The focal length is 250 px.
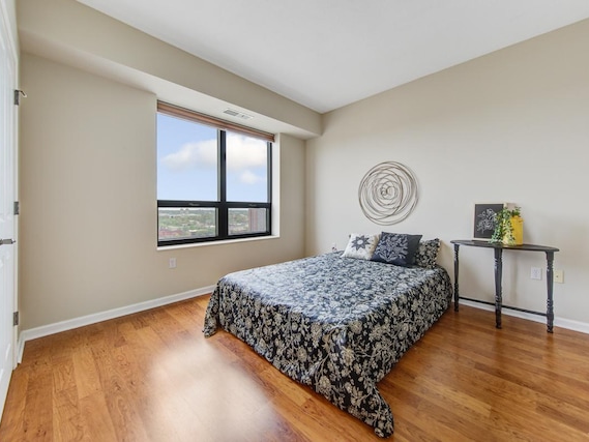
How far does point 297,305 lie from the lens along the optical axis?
5.66 ft

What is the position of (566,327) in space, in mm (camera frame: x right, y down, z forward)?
(2444, 955, 2132)

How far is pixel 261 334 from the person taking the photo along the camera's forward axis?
187 centimetres

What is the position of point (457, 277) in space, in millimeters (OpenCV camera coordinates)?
(1747, 609, 2619)

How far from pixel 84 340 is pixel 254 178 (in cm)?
270

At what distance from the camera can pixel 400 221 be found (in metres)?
3.26

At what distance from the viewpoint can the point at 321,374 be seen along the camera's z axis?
1447mm

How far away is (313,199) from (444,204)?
2.10 meters

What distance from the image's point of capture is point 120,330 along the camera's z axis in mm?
2331

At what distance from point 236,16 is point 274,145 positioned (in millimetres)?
2071

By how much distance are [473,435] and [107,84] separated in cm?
378

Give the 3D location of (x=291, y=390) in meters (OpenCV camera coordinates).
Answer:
(-0.01, 1.02, 1.53)

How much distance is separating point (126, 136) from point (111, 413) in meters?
2.37

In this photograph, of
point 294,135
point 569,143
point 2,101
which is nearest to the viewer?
point 2,101

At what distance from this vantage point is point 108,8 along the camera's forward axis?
7.09 feet

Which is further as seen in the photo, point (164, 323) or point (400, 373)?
point (164, 323)

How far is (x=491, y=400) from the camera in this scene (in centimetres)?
137

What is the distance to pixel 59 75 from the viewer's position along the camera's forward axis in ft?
7.61

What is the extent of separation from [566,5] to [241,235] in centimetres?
405

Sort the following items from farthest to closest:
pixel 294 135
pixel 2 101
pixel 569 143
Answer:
pixel 294 135
pixel 569 143
pixel 2 101

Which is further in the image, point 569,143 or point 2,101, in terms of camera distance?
point 569,143

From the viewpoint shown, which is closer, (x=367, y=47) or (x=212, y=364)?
(x=212, y=364)

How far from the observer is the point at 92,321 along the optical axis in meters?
2.49
